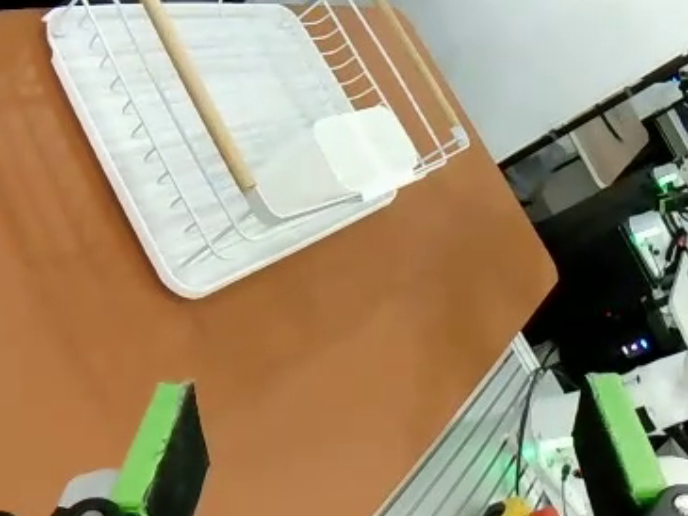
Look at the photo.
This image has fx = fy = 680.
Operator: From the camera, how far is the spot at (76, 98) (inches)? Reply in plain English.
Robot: From where the picture was taken, the spot at (76, 98) is about 23 inches away.
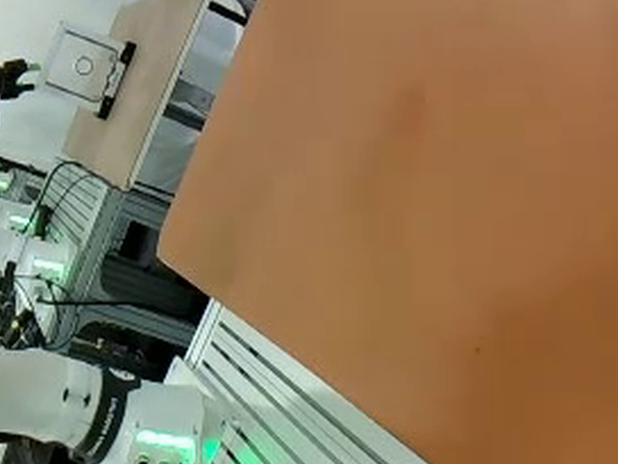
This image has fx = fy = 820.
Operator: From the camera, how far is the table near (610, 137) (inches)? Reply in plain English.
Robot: From where the picture was taken, the table near (610, 137) is about 21 inches away.
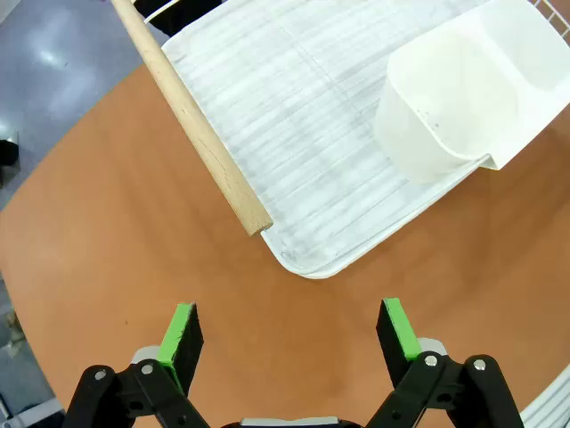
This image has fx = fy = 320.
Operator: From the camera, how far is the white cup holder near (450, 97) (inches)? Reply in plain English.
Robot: From where the picture was taken, the white cup holder near (450, 97) is about 6 inches away.
